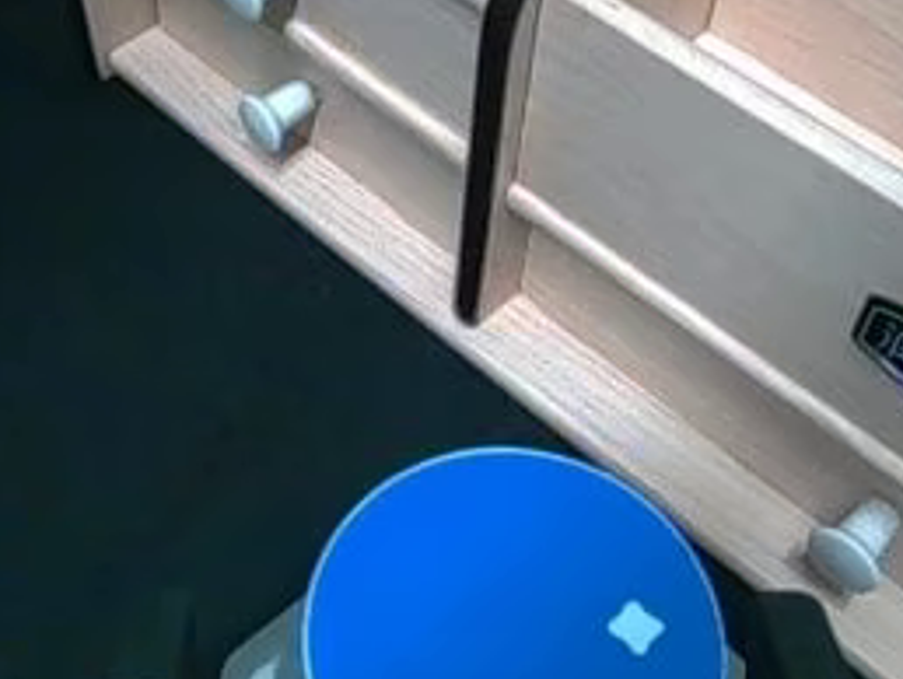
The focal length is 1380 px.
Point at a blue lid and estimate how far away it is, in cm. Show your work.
Position in the image: (516, 663)
Edge pixels: (302, 651), (722, 651)
Size in pixels = 722 - 302 = 420 px
True size ≈ 5.2 cm
Distance = focal length · true size / size in pixels = 1380 · 5.2 / 420 = 17.1 cm
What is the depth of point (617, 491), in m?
0.187
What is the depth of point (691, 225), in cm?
21.0
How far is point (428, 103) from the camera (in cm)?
24.5
